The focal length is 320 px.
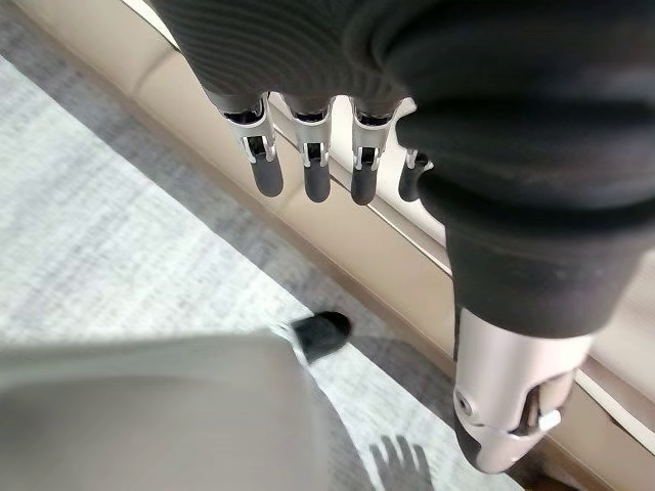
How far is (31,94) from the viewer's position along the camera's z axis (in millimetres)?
570

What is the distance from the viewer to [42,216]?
52.9 centimetres

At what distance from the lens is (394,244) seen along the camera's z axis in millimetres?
384

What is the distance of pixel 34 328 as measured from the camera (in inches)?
19.33

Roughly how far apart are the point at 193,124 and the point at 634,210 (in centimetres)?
43.8

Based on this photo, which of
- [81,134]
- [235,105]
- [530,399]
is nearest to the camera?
[530,399]

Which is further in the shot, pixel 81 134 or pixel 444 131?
pixel 81 134

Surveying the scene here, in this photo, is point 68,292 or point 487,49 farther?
point 68,292

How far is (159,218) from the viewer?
0.559 m

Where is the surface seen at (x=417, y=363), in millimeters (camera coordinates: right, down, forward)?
(150, 182, 585)

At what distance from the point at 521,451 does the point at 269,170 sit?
0.152 m

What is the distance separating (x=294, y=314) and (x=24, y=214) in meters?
0.473

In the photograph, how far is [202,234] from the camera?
565 mm

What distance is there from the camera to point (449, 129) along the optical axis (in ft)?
0.176

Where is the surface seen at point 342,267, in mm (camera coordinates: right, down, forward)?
(9, 4, 382)

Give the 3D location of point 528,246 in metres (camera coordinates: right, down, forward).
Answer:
(0.032, -0.003, 0.054)

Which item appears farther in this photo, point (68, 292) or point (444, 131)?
point (68, 292)

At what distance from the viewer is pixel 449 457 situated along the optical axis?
0.560 m

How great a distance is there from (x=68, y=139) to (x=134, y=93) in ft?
0.933

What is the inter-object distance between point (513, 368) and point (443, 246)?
0.992ft

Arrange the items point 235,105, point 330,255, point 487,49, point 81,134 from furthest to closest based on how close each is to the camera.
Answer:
1. point 81,134
2. point 330,255
3. point 235,105
4. point 487,49

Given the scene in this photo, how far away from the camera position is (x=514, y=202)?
5.3cm

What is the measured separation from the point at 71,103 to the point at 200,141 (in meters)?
0.394
